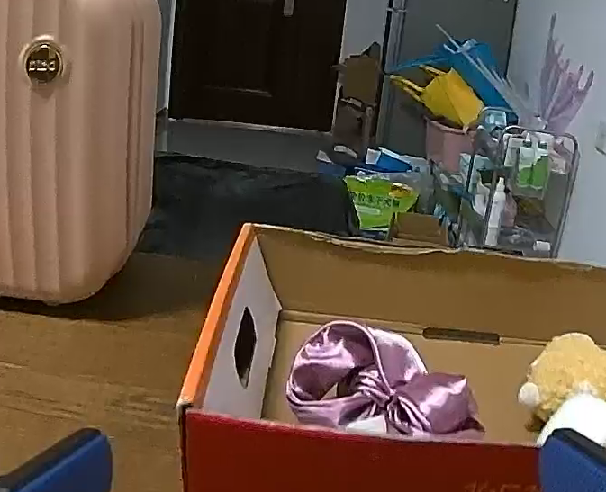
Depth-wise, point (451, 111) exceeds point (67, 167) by 208 cm.
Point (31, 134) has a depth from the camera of 40 cm.
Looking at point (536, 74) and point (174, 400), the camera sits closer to point (174, 400).
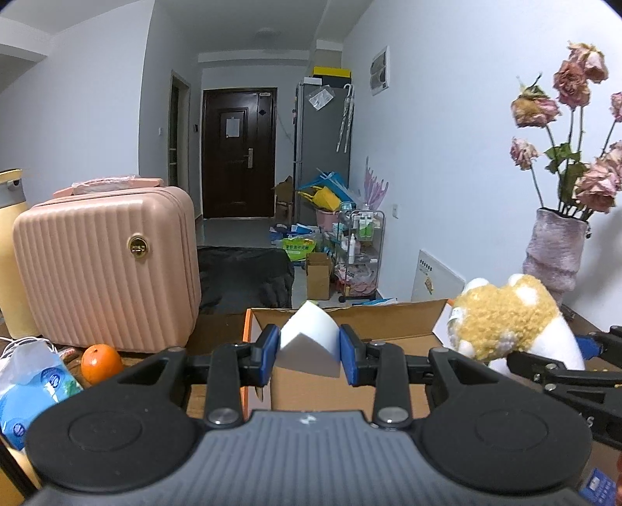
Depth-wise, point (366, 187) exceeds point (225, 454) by 227 cm.
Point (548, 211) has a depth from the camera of 41 cm.
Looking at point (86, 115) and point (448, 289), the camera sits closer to point (448, 289).
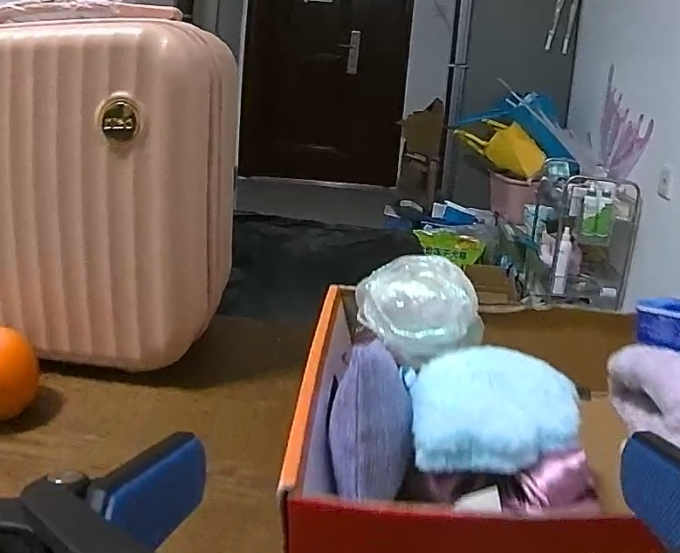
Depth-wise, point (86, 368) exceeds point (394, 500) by 16 cm.
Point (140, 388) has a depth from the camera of 42 cm.
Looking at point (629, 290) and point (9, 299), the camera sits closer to point (9, 299).
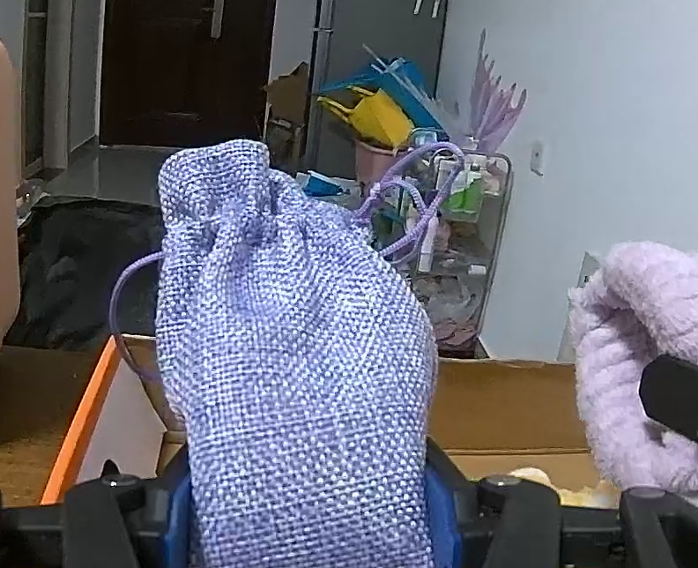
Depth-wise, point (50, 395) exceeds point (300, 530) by 28 cm.
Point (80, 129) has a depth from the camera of 407 cm.
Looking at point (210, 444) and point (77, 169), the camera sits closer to point (210, 444).
